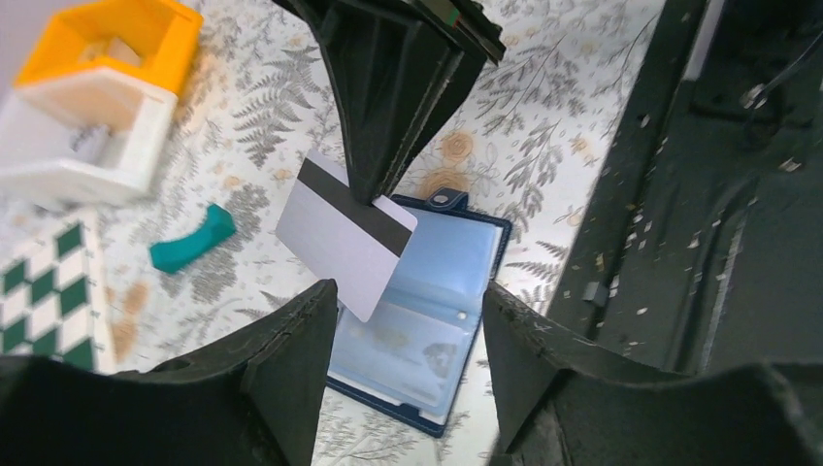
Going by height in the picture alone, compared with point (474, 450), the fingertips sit higher.
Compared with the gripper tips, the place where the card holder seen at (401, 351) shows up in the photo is lower.
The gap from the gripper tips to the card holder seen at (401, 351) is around 0.152 m.
